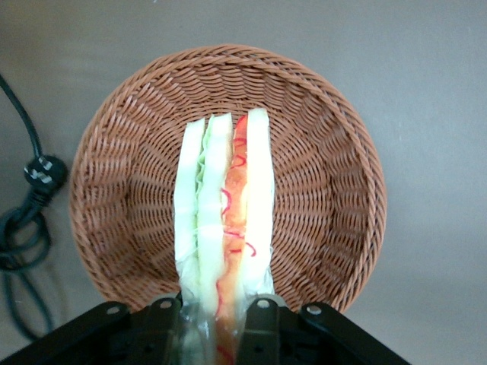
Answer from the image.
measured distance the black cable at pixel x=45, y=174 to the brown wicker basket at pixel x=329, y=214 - 297 mm
